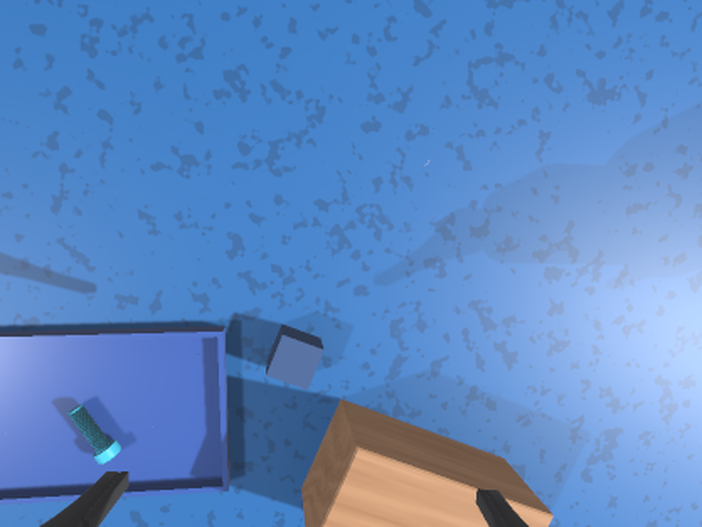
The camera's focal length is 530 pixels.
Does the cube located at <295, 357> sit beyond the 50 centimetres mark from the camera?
No

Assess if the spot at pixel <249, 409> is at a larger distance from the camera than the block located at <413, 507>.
Yes

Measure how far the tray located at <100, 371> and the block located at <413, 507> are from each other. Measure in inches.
I get 6.4 inches.

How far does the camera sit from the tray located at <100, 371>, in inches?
It's roughly 10.0 inches from the lens.

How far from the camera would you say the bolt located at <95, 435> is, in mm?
It's about 248 millimetres away.

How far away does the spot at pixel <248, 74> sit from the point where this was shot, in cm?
Approximately 24.8 centimetres.

